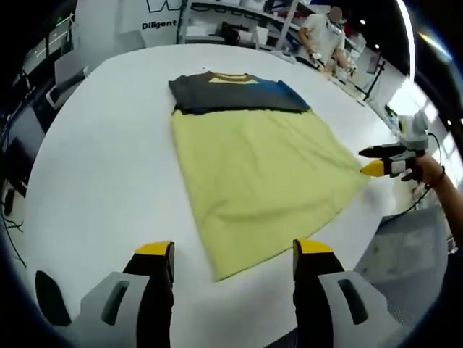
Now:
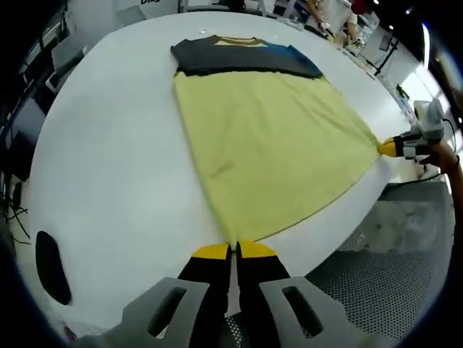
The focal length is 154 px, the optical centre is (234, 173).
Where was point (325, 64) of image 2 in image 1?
[313, 96]
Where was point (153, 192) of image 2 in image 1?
hidden
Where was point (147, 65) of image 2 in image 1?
[145, 99]
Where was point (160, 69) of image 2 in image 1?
[158, 105]
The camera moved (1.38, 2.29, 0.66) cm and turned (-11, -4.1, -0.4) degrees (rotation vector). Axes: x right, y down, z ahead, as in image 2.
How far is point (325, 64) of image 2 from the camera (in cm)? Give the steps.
In image 1: (313, 96)
Lens distortion: too large to triangulate
Depth: about 36.2 cm
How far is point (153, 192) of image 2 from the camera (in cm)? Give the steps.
In image 1: hidden, so can't triangulate
Depth: about 13.2 cm
